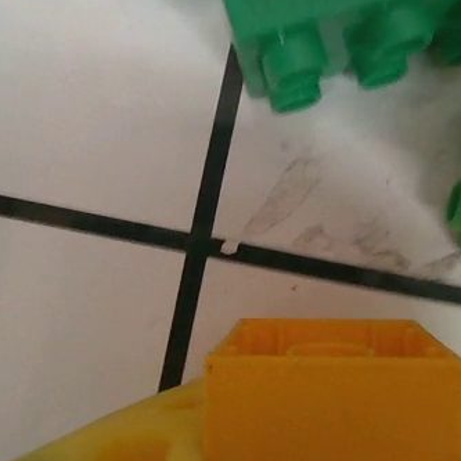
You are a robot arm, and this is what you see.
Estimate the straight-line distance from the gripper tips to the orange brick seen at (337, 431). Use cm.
4.0 centimetres
